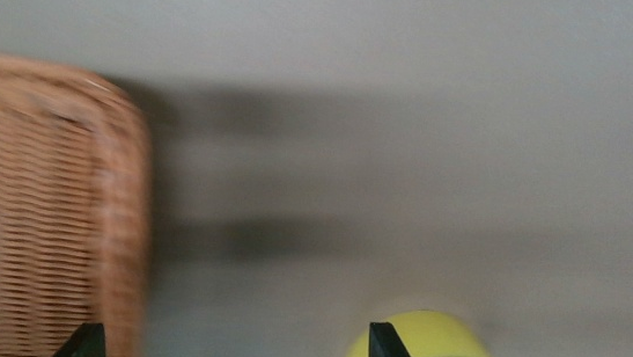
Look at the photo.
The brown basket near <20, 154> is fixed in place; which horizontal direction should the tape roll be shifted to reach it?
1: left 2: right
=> 1
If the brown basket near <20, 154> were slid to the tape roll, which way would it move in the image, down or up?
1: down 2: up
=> 1
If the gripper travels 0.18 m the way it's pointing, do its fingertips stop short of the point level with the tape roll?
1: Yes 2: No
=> 2
